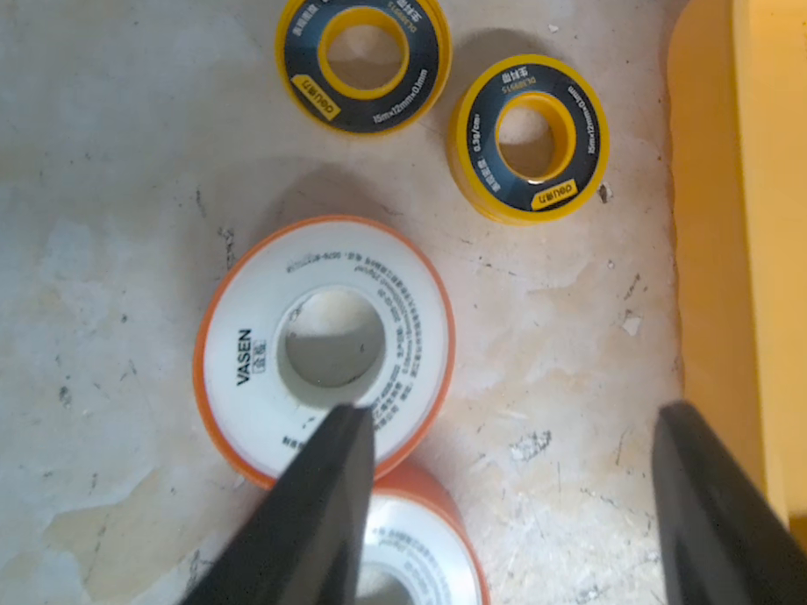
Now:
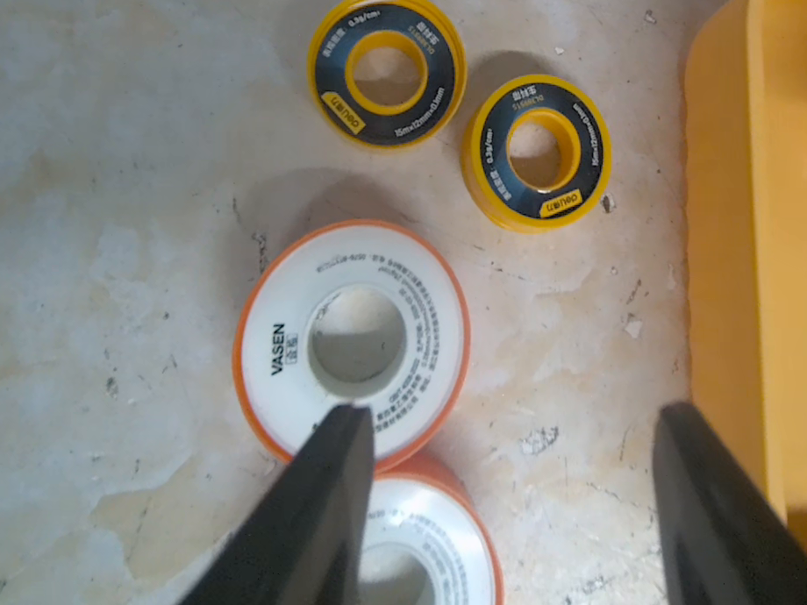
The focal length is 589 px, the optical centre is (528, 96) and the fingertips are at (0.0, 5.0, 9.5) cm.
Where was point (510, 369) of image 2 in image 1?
[500, 370]
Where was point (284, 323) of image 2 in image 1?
[251, 328]
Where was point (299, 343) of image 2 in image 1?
[267, 349]
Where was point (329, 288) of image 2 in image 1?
[301, 290]
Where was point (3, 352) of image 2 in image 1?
out of view
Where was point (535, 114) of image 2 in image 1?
[527, 97]
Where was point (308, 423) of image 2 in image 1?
[278, 436]
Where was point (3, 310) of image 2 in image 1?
out of view
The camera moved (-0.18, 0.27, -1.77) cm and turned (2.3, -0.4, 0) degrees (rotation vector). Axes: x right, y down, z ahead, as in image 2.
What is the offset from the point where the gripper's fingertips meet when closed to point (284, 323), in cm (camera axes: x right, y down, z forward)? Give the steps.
Same point in image 1: (251, 328)
Lens distortion: small
Without the rotation = (251, 328) rotated by (-2.3, 0.4, 0) degrees = (251, 355)
Parallax in x = 251 − 284 = -33 px
Pixels from centre = 251 − 528 = -277 px
Depth = (focal length × move right − pixels from centre × move ahead) / parallax = (589 × (-0.18) − (-277) × (-1.77)) / (-33) = (-106.02 − 490.29) / (-33) = -596.31 / (-33) = 18.1 cm
Right of the camera ≈ -7.5 cm
Down from the camera ≈ 6.5 cm
Offset = (right, down, depth) − fingertips = (-7.5, 6.5, 18.1) − (0.0, 5.0, 9.5) = (-7.5, 1.5, 8.6) cm
Between the fingers? no
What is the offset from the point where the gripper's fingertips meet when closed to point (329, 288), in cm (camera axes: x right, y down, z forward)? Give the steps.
Same point in image 1: (301, 290)
Lens distortion: small
Without the rotation = (301, 290) rotated by (-2.3, 0.4, 0) degrees = (303, 316)
Parallax in y = 316 − 288 = 28 px
Pixels from centre = 316 − 96 = 220 px
Depth = (focal length × move down − pixels from centre × move ahead) / parallax = (589 × 0.27 − 220 × (-1.77)) / 28 = (159.03 − (-389.4)) / 28 = 548.43 / 28 = 19.6 cm
Right of the camera ≈ -6.6 cm
Down from the camera ≈ 6.0 cm
Offset = (right, down, depth) − fingertips = (-6.6, 6.0, 19.6) − (0.0, 5.0, 9.5) = (-6.6, 1.0, 10.1) cm
Between the fingers? no
